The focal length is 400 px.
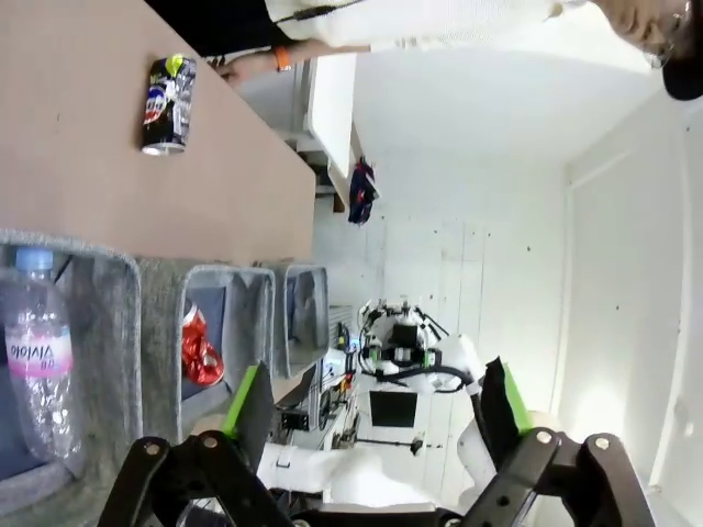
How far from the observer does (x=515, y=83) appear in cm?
219.1

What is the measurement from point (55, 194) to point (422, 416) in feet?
12.130

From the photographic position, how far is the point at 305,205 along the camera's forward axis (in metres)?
1.046

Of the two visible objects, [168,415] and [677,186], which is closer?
[168,415]

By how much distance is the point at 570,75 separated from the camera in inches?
75.99

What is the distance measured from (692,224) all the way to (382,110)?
2.312 meters

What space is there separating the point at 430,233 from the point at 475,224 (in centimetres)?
44.2

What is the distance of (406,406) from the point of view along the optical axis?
288.8 centimetres

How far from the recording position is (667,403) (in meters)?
1.659

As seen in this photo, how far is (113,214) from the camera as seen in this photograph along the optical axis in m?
0.355

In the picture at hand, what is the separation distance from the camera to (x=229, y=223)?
2.047 ft

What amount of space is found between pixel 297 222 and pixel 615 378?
2.563 meters

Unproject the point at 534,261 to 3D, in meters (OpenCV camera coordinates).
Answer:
(1.694, -0.074, 3.539)

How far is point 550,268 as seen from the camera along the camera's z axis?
3.505 meters

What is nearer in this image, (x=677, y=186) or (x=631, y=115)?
(x=677, y=186)

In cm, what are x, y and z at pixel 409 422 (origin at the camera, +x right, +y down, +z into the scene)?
(40.9, 119.1, 293.2)

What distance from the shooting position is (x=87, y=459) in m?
0.286

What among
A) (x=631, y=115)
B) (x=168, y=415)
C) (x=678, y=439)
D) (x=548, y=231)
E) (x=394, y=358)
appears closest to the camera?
(x=168, y=415)

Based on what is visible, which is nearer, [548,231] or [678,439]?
[678,439]

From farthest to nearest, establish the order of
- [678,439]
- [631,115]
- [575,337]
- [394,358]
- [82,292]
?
1. [575,337]
2. [631,115]
3. [678,439]
4. [394,358]
5. [82,292]

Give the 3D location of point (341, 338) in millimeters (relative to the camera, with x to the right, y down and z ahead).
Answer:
(-96, 424, 2411)

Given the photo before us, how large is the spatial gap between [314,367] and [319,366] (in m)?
0.205

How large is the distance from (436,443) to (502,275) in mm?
1733
